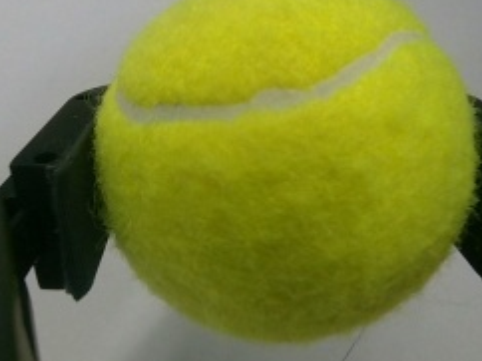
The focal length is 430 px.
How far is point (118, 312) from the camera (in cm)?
16.3
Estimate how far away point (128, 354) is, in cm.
15.6
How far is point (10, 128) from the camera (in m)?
0.196
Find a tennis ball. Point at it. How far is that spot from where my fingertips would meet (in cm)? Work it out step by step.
Where the fingertips would meet: pixel (259, 132), depth: about 10.8 cm
Tennis ball: pixel (285, 146), depth: about 6.2 cm
Forward = object depth - fingertip depth = 6.2 - 10.8 = -4.6 cm
Right of the fingertips: about 0.2 cm
Down from the fingertips: about 0.4 cm
Straight-line distance = sqrt(forward^2 + right^2 + down^2) = sqrt((-4.6)^2 + 0.2^2 + 0.4^2) = 4.6 cm
